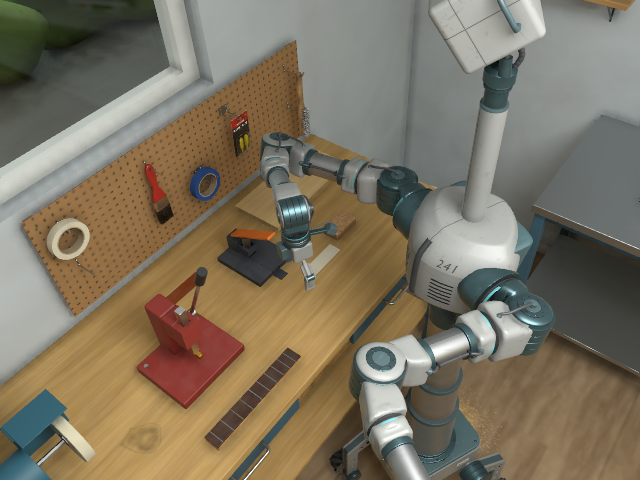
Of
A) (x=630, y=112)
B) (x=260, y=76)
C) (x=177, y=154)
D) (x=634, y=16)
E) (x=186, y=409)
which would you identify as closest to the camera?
(x=186, y=409)

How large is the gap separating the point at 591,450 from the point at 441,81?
1.74m

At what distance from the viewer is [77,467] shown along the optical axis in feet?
5.08

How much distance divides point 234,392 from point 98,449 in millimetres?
377

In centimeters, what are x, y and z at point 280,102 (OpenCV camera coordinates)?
(-14.3, -49.7, 217.8)

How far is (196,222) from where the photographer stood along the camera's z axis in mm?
2125

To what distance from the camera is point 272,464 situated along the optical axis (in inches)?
86.70

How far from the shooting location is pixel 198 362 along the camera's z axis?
1712mm

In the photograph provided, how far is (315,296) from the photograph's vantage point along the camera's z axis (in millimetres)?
1893

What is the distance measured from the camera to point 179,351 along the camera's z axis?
173.1cm

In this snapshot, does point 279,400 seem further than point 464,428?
No

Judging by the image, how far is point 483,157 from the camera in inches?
45.70

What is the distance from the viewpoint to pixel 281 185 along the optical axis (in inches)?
55.12

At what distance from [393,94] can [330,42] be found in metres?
0.69

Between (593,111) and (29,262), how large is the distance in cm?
218.4

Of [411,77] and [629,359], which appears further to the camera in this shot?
[411,77]

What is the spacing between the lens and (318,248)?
203.1cm

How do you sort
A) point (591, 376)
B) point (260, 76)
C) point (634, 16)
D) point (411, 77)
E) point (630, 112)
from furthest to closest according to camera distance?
point (411, 77), point (591, 376), point (630, 112), point (634, 16), point (260, 76)

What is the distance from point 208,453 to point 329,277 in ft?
2.17

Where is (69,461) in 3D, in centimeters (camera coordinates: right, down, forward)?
(-64.9, 57.3, 156.0)

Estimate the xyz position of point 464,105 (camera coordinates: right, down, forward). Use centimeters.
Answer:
(69.1, -64.3, 288.1)

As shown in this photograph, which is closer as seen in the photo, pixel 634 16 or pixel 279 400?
pixel 279 400

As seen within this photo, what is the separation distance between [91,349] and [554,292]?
6.362 feet
